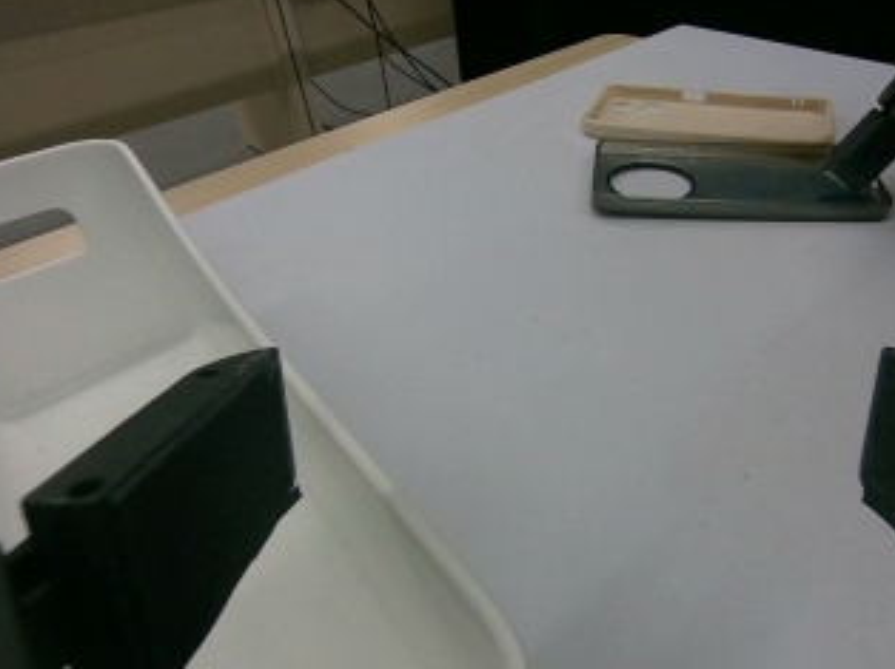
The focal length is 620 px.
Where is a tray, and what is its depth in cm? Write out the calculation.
Pixel: (668, 115)
Edges: (591, 111), (833, 122)
Span in the image = sqrt((833 - 591)^2 + (122 - 111)^2) = 242 px
Actual span: about 17.1 cm
Distance from the camera = focal length * actual span / span in the image = 620 * 17.1 / 242 = 43.8 cm
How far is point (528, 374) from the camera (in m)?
0.263
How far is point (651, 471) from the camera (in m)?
0.222
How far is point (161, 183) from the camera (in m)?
1.981
